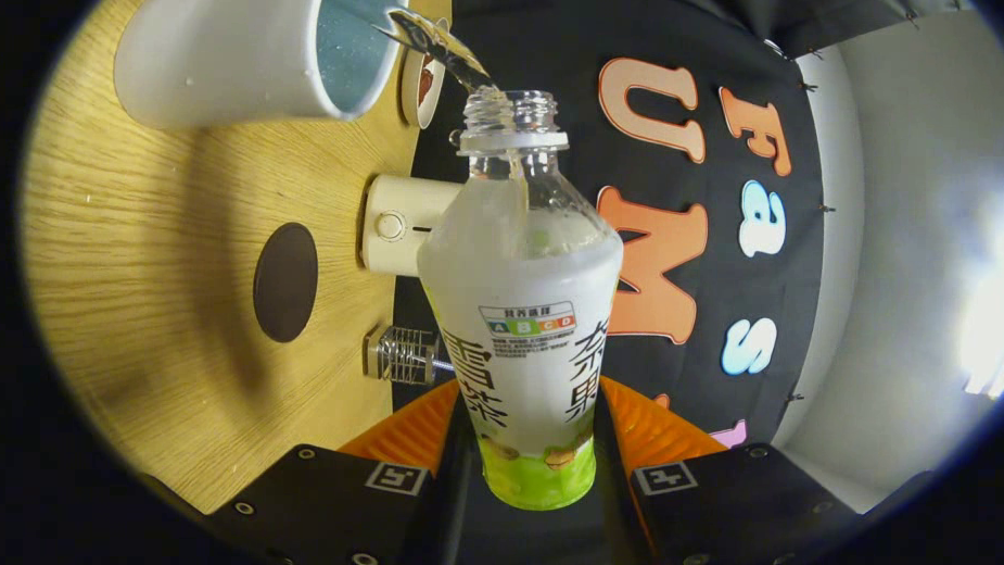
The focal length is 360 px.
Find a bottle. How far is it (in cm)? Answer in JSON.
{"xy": [519, 259], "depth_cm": 8.0}
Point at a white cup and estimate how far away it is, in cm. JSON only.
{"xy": [292, 61], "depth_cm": 4.5}
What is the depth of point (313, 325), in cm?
23.5
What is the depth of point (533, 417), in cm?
9.9
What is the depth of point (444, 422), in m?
0.104
